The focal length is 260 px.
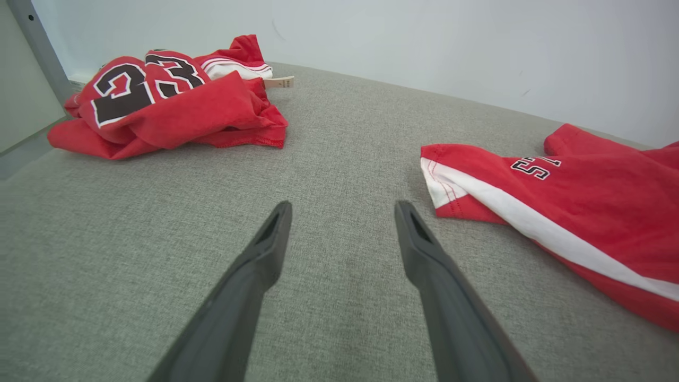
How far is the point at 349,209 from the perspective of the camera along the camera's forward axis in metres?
0.190

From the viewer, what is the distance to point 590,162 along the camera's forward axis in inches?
7.71

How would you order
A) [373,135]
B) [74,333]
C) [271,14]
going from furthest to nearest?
[271,14] → [373,135] → [74,333]

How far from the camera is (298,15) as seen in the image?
534 millimetres

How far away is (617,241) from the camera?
0.170 m

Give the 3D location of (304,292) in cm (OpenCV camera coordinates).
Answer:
(-1.8, 6.2, 15.0)

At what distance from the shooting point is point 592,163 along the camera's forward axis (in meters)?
0.195

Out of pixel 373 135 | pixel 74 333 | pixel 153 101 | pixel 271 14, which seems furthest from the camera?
pixel 271 14

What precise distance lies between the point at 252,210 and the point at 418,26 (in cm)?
52.1

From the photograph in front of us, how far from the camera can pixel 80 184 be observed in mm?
188

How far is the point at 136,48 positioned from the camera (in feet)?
2.051

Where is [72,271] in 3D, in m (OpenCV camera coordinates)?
(-0.154, 0.051, 0.146)

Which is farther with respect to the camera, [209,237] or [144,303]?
[209,237]

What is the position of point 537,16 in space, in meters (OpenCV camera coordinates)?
(0.382, -0.317, 0.466)

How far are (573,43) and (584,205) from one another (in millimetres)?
500

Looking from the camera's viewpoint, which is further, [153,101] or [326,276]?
[153,101]

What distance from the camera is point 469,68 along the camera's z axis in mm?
539

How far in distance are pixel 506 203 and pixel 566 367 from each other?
0.320ft

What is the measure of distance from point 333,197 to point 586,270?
0.584 ft

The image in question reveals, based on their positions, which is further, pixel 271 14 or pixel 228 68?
pixel 271 14

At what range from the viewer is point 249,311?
69 mm

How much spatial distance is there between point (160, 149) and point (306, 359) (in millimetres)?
196

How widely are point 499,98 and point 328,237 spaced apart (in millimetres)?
580
